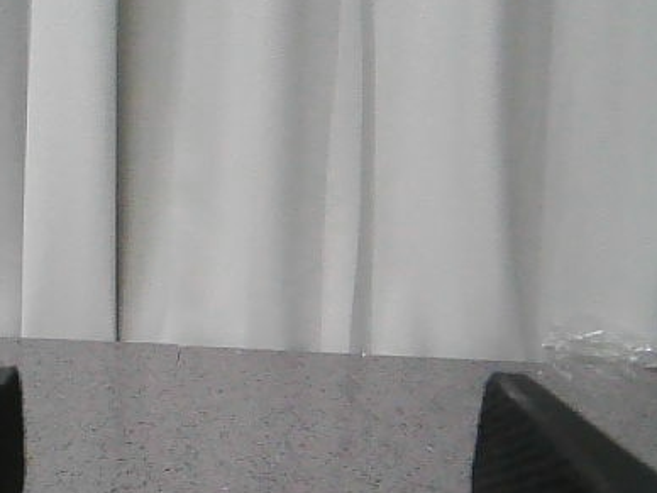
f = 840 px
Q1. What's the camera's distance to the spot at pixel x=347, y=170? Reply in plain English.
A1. The camera sees the spot at pixel x=347, y=170 at a depth of 823 mm.

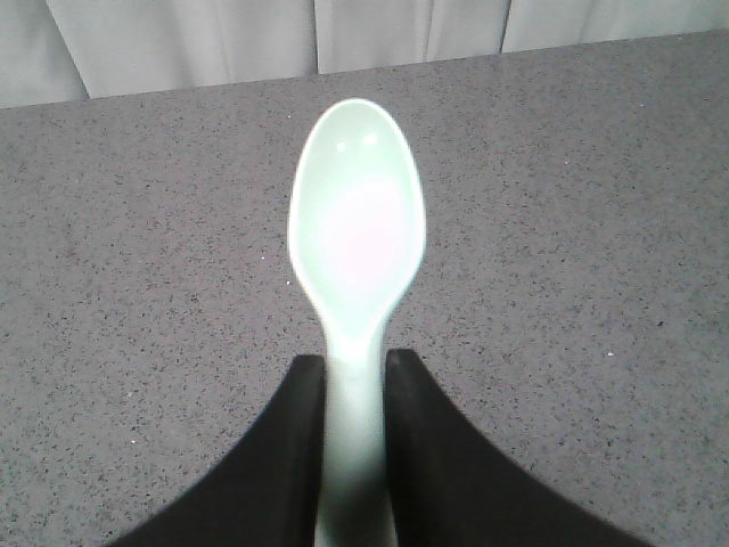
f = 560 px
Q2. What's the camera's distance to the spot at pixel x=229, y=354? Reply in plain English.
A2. The camera sees the spot at pixel x=229, y=354 at a depth of 458 mm.

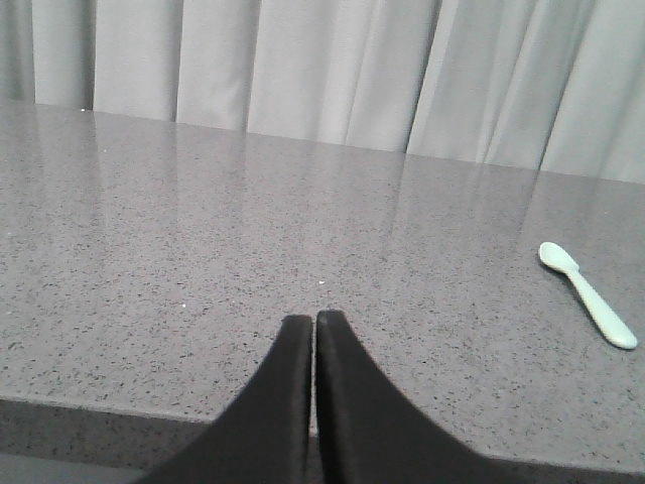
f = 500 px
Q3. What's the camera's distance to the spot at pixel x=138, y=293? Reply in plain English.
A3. The camera sees the spot at pixel x=138, y=293 at a depth of 345 mm.

